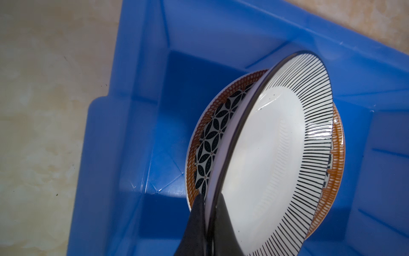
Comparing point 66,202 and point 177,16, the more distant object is point 66,202.
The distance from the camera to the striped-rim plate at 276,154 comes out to 6 in.
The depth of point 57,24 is 6 in.
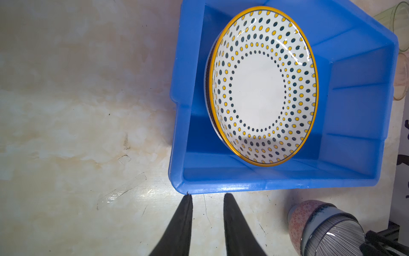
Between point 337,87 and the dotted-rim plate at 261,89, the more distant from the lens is point 337,87.
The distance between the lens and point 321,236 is 9 in.
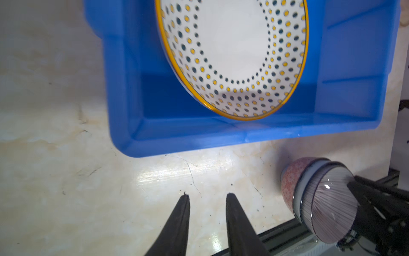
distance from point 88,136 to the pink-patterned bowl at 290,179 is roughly 12 in
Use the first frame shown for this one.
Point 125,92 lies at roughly 3 in from the camera.
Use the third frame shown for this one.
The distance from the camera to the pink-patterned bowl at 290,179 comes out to 10 in.
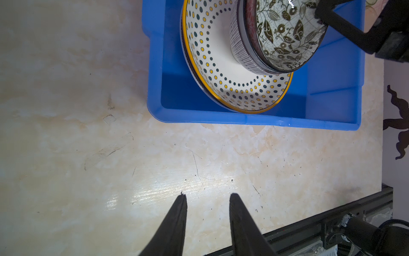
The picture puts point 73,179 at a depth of 7 in.
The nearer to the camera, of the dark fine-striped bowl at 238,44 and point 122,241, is the dark fine-striped bowl at 238,44.
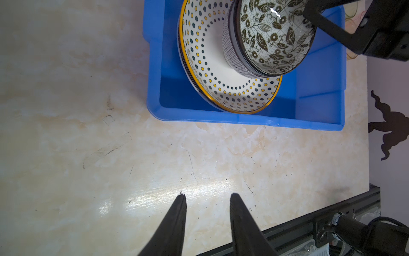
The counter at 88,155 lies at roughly 8 in from the camera.
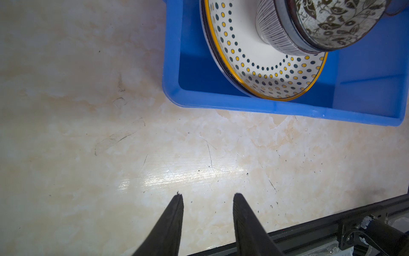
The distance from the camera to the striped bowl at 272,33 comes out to 6 in.
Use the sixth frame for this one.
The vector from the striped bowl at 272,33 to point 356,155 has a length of 16 in.
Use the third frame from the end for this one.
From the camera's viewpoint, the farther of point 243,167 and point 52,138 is point 243,167.
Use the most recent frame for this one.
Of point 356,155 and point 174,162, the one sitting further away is point 356,155.
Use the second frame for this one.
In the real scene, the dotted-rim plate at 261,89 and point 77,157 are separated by 11 in, point to point.
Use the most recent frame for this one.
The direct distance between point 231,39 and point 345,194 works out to 18 in.
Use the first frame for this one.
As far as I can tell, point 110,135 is 3 in from the camera.
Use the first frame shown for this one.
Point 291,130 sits 6 in from the camera.
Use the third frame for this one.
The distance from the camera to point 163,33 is 5 in.
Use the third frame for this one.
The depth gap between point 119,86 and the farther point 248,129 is 2 in.
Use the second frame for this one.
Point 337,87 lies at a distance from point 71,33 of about 19 in.
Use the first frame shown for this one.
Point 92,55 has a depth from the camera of 6 in.
